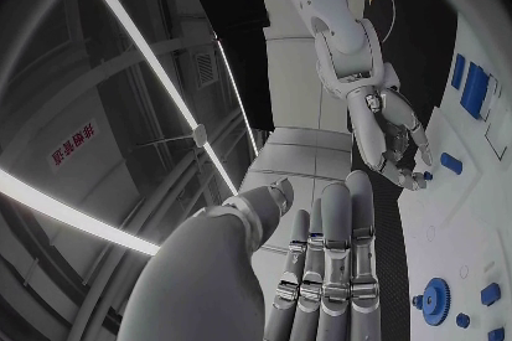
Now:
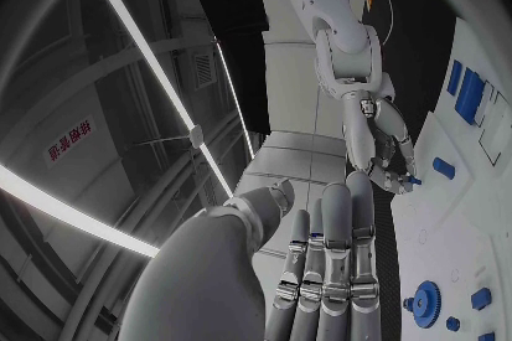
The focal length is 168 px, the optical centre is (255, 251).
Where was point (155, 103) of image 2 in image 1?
[158, 104]
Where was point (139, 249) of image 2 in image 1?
[145, 250]
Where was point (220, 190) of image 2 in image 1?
[224, 188]
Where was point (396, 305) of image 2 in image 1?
[405, 302]
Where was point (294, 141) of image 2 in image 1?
[298, 137]
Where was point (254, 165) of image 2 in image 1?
[259, 162]
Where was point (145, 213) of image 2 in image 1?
[151, 214]
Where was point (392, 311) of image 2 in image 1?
[401, 309]
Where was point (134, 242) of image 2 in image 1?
[140, 243]
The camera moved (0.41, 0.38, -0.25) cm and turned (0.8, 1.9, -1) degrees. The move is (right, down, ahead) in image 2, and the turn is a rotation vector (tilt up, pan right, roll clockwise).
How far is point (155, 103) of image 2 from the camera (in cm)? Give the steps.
Match in image 1: (158, 104)
Lens distortion: too large to triangulate
Depth by eye ≈ 200.8 cm
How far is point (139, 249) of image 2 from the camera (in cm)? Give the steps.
Match in image 1: (145, 250)
Lens distortion: too large to triangulate
Depth by eye ≈ 140.3 cm
